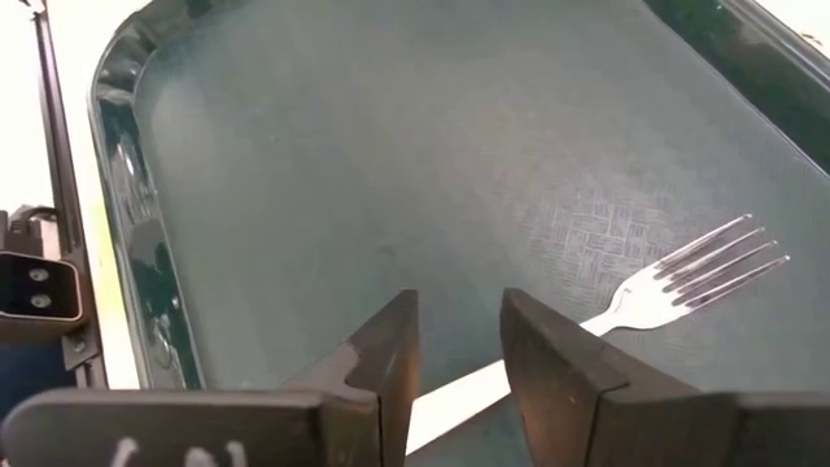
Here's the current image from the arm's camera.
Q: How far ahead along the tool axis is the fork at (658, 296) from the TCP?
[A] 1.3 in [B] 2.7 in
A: B
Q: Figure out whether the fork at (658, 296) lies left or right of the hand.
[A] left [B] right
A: B
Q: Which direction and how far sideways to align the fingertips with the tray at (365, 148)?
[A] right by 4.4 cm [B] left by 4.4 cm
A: B
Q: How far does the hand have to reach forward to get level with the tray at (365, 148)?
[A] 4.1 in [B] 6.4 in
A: B
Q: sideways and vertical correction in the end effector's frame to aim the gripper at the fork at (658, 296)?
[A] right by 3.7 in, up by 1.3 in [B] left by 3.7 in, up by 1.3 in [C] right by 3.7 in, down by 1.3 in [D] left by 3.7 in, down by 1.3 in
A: C
